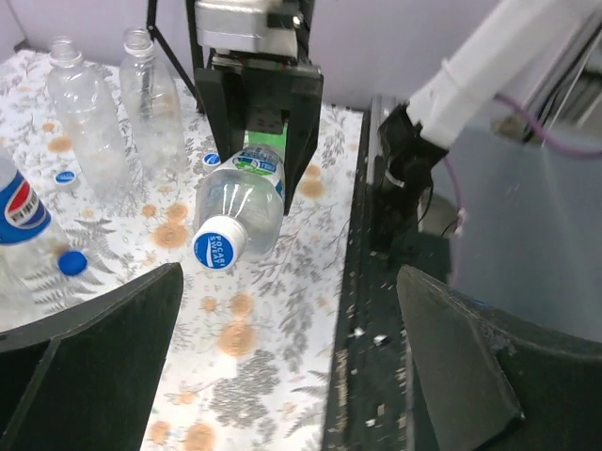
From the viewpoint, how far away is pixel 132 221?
1.644 ft

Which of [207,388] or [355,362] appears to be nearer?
[207,388]

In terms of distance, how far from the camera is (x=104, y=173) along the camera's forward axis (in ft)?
1.581

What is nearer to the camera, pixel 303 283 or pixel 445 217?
pixel 303 283

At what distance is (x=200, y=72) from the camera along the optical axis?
263mm

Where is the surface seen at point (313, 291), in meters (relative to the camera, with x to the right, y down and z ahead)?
(0.025, 0.078, 0.462)

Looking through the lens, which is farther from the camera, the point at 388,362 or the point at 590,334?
the point at 590,334

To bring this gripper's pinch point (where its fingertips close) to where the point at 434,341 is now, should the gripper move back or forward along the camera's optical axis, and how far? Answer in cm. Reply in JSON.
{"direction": "back", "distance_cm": 3.7}

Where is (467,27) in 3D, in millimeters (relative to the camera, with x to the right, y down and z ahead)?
(302, -351, 635)

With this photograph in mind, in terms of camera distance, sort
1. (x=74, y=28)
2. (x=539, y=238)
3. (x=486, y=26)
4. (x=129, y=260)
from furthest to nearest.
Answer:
1. (x=74, y=28)
2. (x=539, y=238)
3. (x=129, y=260)
4. (x=486, y=26)

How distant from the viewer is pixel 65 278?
439 millimetres

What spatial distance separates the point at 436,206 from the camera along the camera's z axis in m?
0.582

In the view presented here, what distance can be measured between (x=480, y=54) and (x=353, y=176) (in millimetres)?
262

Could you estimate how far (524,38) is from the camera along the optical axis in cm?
35.4

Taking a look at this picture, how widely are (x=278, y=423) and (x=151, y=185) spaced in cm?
37.1

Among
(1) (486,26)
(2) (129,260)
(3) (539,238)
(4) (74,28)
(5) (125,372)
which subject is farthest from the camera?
(4) (74,28)

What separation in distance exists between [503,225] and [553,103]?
0.275m

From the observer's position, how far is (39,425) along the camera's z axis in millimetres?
68

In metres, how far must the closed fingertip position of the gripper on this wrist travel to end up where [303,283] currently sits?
0.323

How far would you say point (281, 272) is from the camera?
47.4 cm

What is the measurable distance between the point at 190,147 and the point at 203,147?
21 millimetres

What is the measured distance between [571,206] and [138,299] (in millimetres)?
718

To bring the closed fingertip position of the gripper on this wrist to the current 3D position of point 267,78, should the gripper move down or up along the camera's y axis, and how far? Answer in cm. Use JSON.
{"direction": "up", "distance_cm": 12.9}

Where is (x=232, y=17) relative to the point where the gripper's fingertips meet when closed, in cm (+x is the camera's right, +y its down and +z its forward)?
(-3.3, -13.8, 5.8)

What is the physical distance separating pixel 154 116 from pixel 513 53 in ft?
1.352

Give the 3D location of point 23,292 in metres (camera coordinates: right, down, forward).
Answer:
(-0.313, 0.074, 0.424)

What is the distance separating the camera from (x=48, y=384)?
7.0 cm
